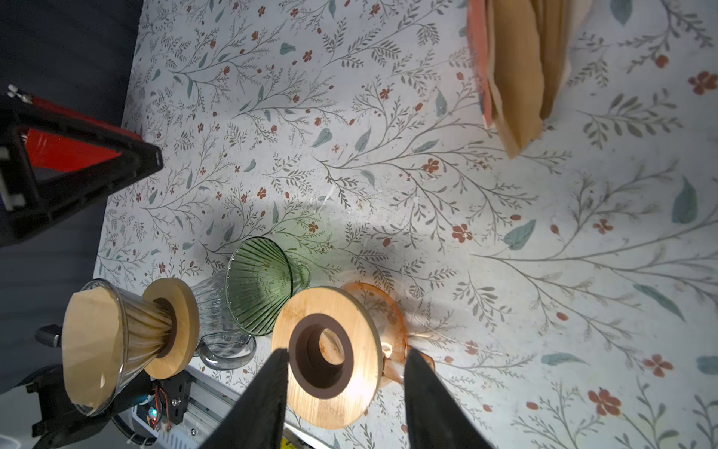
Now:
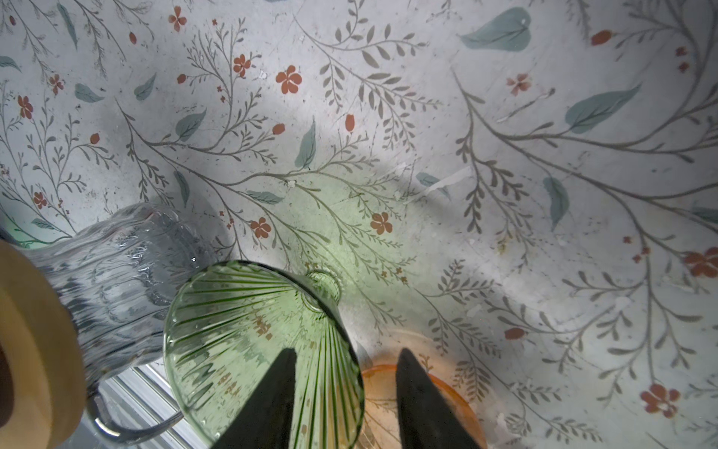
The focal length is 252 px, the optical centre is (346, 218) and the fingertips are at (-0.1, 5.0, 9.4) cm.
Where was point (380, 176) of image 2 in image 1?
[305, 207]
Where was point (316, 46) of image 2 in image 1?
[267, 176]
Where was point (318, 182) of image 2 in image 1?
[283, 226]
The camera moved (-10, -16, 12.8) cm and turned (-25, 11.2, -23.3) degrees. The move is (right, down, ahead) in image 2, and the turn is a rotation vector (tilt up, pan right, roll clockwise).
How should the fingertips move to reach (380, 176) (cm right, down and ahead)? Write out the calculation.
Match in image 1: (305, 207)
Lens distortion: small
Without the rotation = (305, 207) rotated by (25, -11.2, 23.3) degrees = (278, 55)
Shift in y = 55 - 176 = -121 px
Pixels from centre = 55 - 218 = -163 px
Depth = (focal length * move down - pixels from centre * move ahead) / shift = (252 * (-16) - (-163) * 12.8) / (-121) = (-4032 - (-2086.4)) / (-121) = -1945.6 / (-121) = 16.1 cm
Right of the camera = (x - centre x) * depth / focal length = (380 - 346) * 16.1 / 252 = 2.2 cm
Down from the camera = (y - centre y) * depth / focal length = (176 - 218) * 16.1 / 252 = -2.7 cm
Offset = (right, down, depth) - fingertips = (2.2, -2.7, 16.1) - (-0.1, 5.0, 9.4) = (2.3, -7.7, 6.7) cm
Would closing now pinch that exact spot? no
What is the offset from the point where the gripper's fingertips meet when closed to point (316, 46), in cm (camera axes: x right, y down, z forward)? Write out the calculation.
Match in image 1: (267, 176)
Lens distortion: small
Without the rotation = (267, 176) rotated by (25, -11.2, 23.3) degrees = (241, -16)
Shift in x = 241 - 316 = -75 px
Pixels from centre = 241 - 346 = -105 px
Depth = (focal length * move right - pixels from centre * move ahead) / shift = (252 * (-10) - (-105) * 12.8) / (-75) = (-2520 - (-1344)) / (-75) = -1176 / (-75) = 15.7 cm
Right of the camera ≈ -1.9 cm
Down from the camera ≈ -10.1 cm
Offset = (right, down, depth) - fingertips = (-1.9, -10.1, 15.7) - (-0.1, 5.0, 9.4) = (-1.8, -15.1, 6.3) cm
Would closing now pinch that exact spot? no
